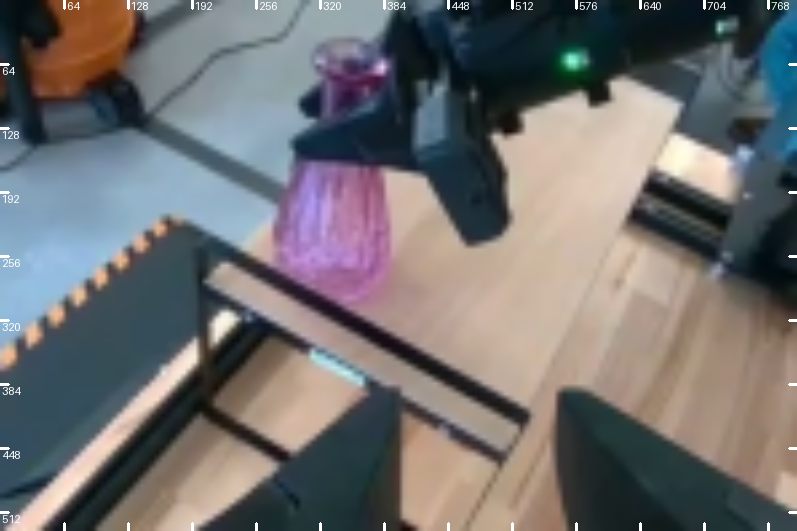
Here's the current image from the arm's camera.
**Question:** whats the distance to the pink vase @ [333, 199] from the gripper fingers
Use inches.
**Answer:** 11.8 inches.

